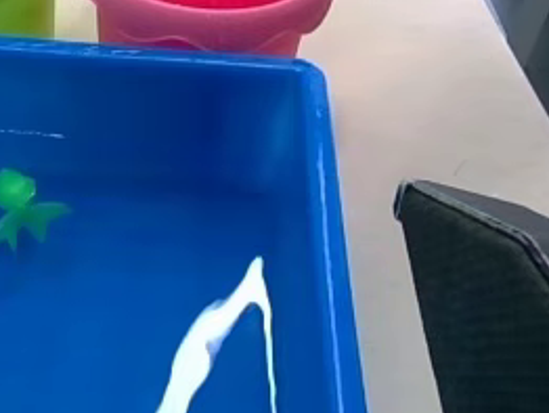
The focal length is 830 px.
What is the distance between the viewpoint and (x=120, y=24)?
1.106 ft

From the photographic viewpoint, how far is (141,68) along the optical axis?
32.7 centimetres

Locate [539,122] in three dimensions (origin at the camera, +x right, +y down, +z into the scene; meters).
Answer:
(0.142, -0.046, 0.471)

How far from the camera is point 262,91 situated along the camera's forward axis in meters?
0.337

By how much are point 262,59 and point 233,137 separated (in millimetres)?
37

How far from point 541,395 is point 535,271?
0.034 ft

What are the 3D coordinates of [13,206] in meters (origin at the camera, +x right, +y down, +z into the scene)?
(-0.108, 0.000, 0.331)

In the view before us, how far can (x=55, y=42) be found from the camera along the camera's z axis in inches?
12.76

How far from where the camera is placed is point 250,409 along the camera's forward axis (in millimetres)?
287

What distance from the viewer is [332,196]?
280 mm

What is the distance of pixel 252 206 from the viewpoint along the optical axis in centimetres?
36.2

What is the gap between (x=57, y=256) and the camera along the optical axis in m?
0.326

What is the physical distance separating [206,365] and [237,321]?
0.023 meters

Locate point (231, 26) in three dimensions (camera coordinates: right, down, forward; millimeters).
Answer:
(-18, -74, 335)

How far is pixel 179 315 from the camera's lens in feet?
1.025
